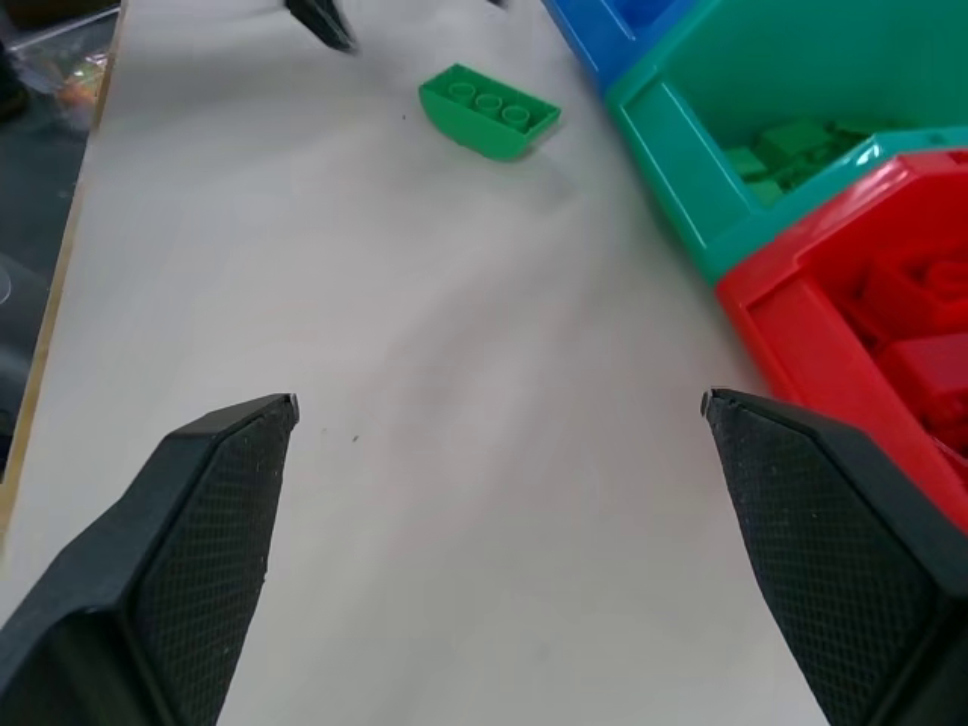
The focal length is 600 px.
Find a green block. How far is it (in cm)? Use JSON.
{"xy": [486, 114], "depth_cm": 27.6}
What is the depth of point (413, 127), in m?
0.321
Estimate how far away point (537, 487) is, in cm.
20.0
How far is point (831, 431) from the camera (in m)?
0.076
